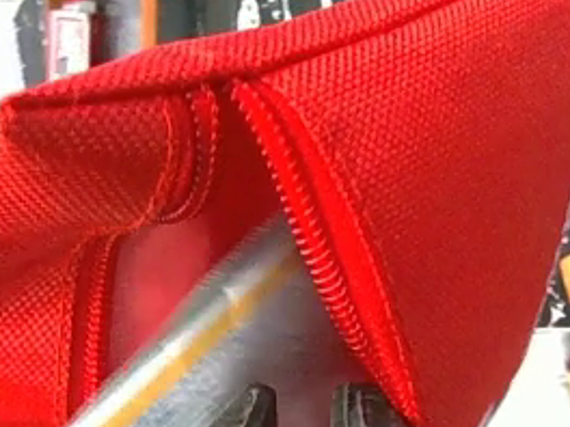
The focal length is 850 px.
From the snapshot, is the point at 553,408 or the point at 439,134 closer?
the point at 439,134

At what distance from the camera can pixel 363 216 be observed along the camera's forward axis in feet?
0.400

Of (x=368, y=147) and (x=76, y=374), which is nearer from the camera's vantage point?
(x=368, y=147)

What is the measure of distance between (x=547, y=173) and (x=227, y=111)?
0.063 metres

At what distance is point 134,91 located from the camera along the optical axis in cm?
11.2

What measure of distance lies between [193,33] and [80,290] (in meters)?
0.462

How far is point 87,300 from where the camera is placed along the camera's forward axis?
5.61 inches

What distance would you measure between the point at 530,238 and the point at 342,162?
5.1cm

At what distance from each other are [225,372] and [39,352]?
0.111ft

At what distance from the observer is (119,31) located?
2.174 ft

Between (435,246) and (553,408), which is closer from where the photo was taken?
(435,246)

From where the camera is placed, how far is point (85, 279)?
141 millimetres

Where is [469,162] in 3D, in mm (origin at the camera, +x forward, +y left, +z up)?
(134, -29, 8)

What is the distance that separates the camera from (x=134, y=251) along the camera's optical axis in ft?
0.463

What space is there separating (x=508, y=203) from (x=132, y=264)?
0.210 ft

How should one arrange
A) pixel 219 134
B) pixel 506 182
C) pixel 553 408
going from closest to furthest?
pixel 219 134 < pixel 506 182 < pixel 553 408

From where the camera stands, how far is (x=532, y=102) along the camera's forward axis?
14.2cm

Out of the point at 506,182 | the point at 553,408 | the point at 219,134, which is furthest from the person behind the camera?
the point at 553,408

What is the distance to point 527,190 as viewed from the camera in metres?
0.147

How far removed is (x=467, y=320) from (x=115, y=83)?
0.071 metres

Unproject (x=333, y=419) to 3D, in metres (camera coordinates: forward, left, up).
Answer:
(0.129, -0.008, -0.032)

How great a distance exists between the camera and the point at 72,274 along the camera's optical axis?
139 mm

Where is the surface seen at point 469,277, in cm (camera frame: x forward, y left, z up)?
(14.2, -3.1, -1.1)
